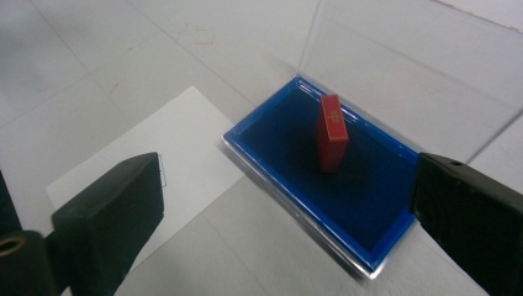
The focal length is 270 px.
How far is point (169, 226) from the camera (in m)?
0.190
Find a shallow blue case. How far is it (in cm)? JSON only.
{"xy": [370, 209], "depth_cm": 16.6}
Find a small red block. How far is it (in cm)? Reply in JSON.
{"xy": [332, 132], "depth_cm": 14.6}
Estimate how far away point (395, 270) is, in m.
0.162
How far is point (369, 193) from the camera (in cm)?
17.1
